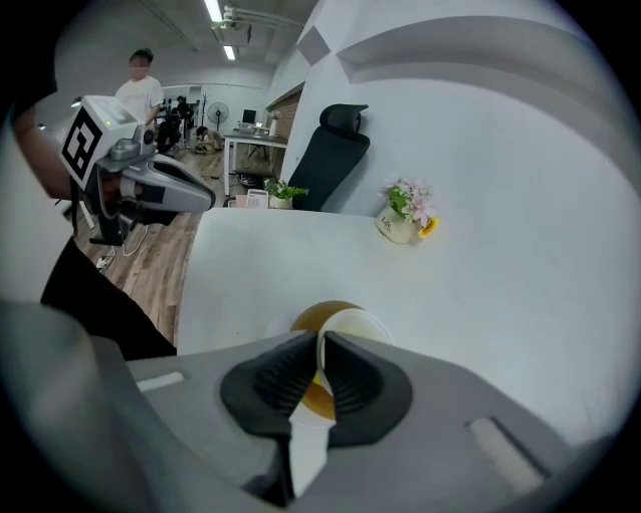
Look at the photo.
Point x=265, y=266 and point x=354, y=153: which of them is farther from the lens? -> I think point x=354, y=153.
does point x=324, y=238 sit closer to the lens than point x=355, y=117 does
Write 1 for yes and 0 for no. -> 1
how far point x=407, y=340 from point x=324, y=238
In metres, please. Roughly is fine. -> It's about 0.26 m.
